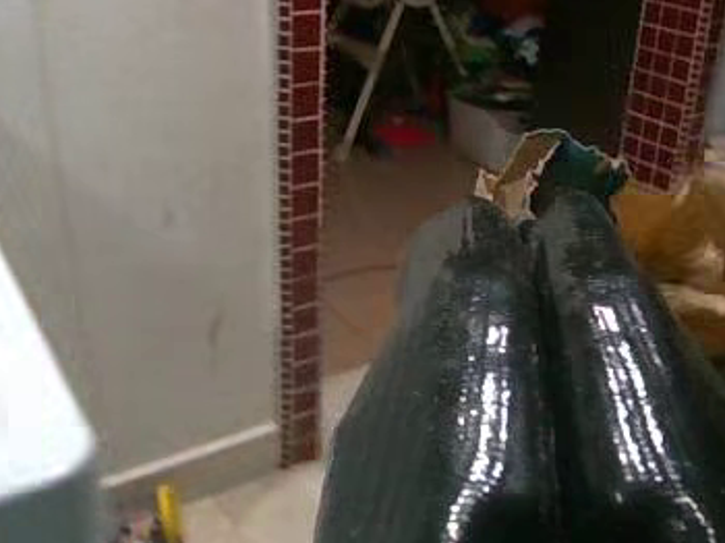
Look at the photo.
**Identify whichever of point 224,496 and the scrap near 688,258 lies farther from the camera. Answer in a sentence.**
The farther one is point 224,496.

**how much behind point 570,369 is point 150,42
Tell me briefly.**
Close to 97.6cm.

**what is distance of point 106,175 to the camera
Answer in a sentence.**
Point 106,175 sits about 108.1cm away.

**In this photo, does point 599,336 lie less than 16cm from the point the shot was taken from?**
Yes

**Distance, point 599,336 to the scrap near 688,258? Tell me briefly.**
roughly 4.9cm

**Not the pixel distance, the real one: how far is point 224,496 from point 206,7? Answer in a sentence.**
They're about 73.3cm apart.

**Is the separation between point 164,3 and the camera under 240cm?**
Yes

